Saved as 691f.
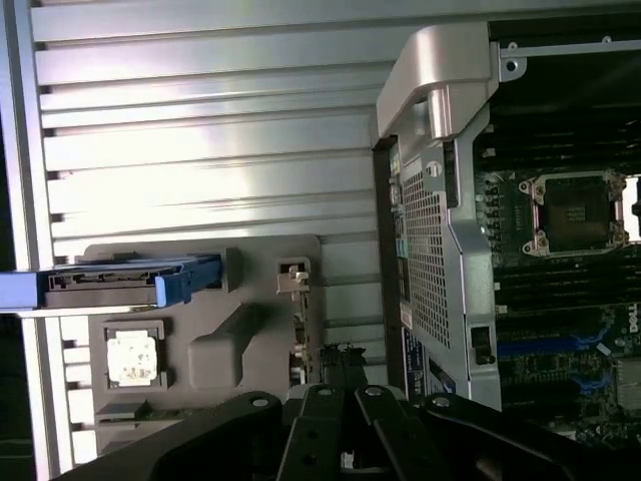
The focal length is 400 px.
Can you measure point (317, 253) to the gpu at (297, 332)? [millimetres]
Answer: 90 millimetres
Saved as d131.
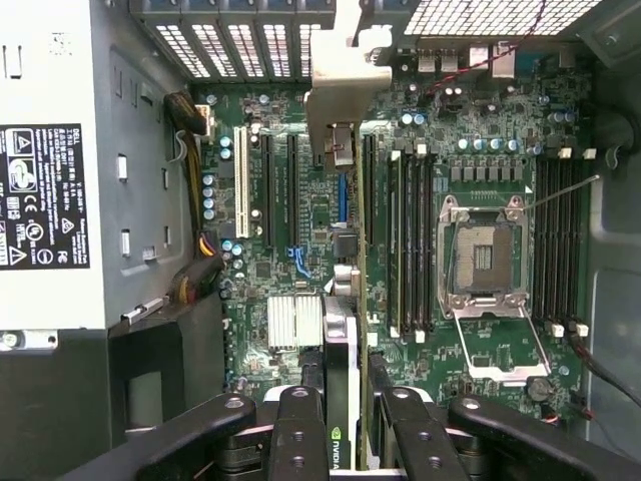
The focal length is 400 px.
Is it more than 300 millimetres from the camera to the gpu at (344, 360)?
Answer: No
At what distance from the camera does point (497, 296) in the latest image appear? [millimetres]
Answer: 329 millimetres
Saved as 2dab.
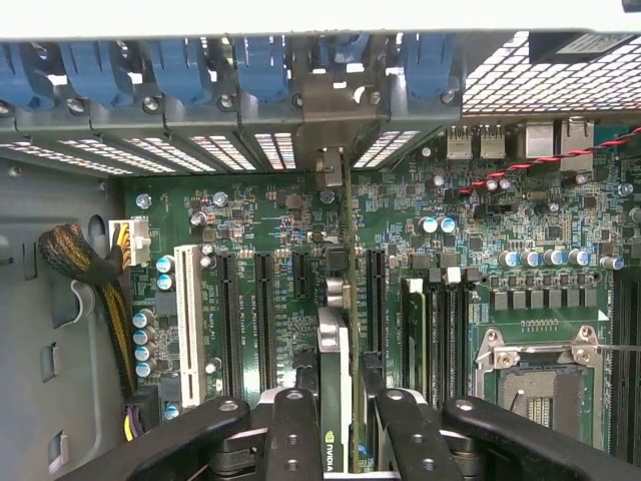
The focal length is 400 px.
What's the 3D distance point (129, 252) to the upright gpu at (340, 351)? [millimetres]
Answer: 116 millimetres
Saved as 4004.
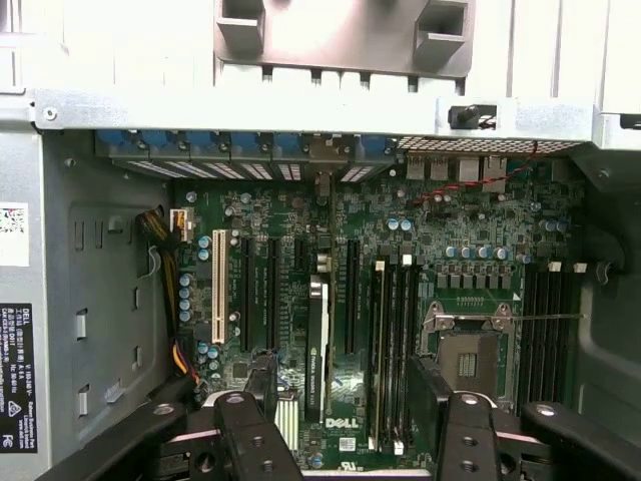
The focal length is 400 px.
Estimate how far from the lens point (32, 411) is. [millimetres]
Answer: 163 millimetres
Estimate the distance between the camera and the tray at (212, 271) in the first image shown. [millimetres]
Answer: 301 millimetres
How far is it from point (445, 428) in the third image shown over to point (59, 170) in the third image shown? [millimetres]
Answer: 177 millimetres
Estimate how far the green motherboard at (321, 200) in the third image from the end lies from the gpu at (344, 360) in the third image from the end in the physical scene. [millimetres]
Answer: 202 millimetres
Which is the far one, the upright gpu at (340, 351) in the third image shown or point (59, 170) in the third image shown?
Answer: Point (59, 170) in the third image shown
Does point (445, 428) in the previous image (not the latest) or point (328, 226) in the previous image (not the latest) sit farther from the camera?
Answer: Point (328, 226) in the previous image (not the latest)
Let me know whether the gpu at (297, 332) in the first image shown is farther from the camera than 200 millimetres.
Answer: Yes
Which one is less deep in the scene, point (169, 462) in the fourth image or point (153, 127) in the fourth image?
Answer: Point (169, 462) in the fourth image
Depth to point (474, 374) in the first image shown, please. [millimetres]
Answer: 205 millimetres
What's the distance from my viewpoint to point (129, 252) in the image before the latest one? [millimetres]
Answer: 191 millimetres
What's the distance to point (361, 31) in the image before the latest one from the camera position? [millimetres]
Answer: 68 millimetres
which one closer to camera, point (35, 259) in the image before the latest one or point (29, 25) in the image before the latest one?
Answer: Point (29, 25) in the image before the latest one
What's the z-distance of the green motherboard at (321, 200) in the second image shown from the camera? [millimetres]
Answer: 321 millimetres
